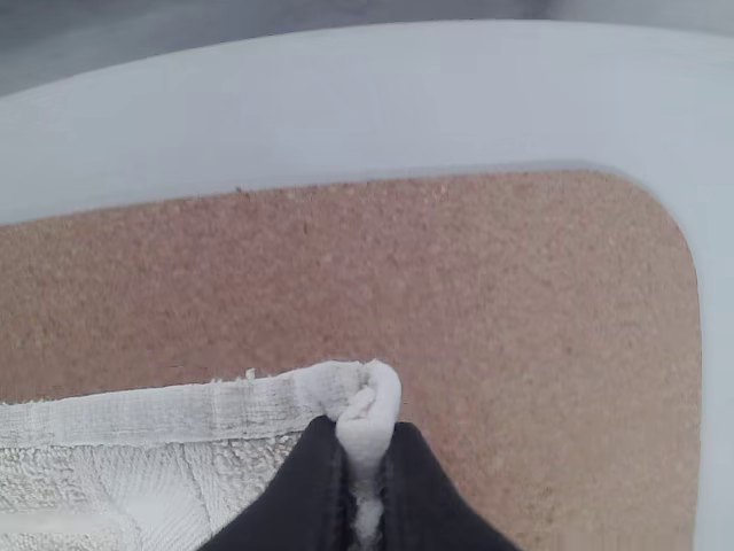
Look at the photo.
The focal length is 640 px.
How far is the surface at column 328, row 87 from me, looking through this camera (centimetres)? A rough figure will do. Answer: I'd estimate 20 cm.
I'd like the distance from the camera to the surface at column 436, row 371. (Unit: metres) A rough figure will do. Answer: 0.19 m.
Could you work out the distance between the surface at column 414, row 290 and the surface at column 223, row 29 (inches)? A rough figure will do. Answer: 4 in or so.
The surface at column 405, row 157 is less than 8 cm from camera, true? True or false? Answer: False.
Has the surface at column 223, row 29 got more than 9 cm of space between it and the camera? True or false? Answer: True.
